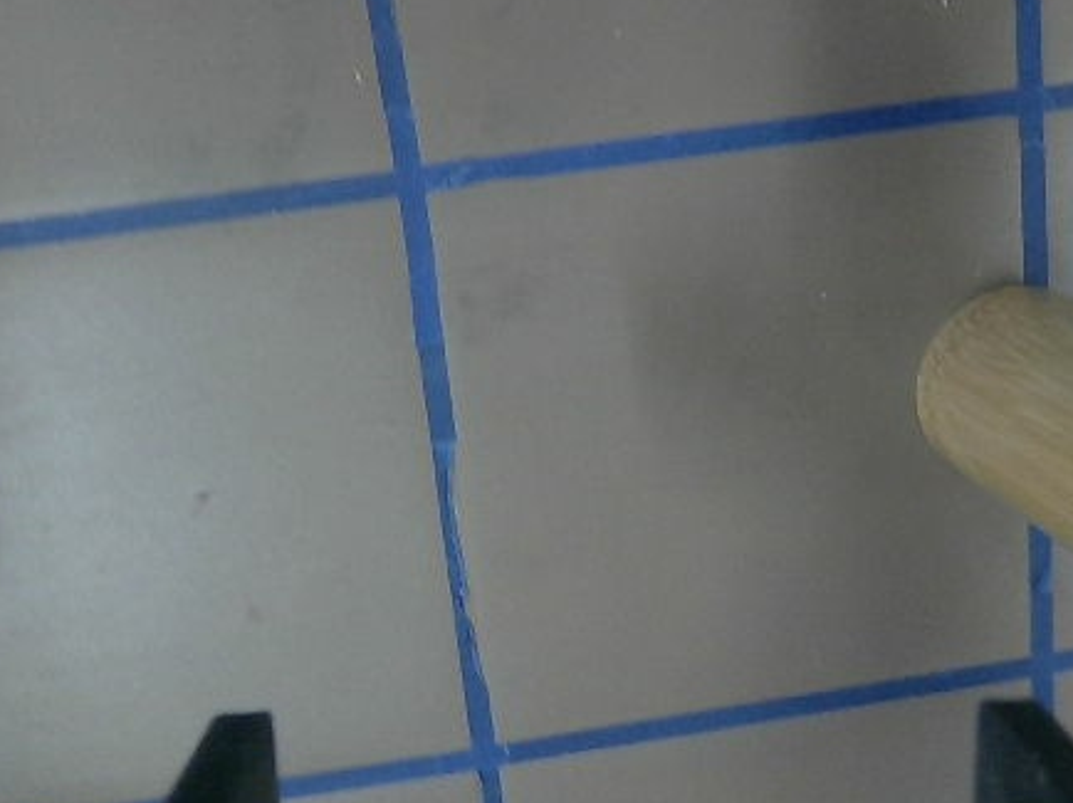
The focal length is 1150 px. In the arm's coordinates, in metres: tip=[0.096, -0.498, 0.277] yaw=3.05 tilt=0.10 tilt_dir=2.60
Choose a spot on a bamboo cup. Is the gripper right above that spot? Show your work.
Bamboo cup: at (1042, 391)
Where the gripper would land: (500, 356)
Error right in the picture ≈ 0.171 m
Error up in the picture ≈ -0.003 m
Picture right, in the arm's axes = (cos(yaw), sin(yaw)) = (cos(3.05), sin(3.05)) = (-0.996, 0.091)
Picture up, in the arm's axes = (-sin(yaw), cos(yaw)) = (-0.091, -0.996)
Move = error right × picture right + error up × picture up = 0.171 × (-0.996, 0.091) + (-0.003) × (-0.091, -0.996) = (-0.170, 0.019) m
New position = tip + move = (0.096, -0.498) + (-0.170, 0.019) = (-0.074, -0.479) m
Distance to move = √((-0.170)² + 0.019²) = 0.171 m
Lined up (within 0.02 m)? 0.171 ≥ 0.02, so no
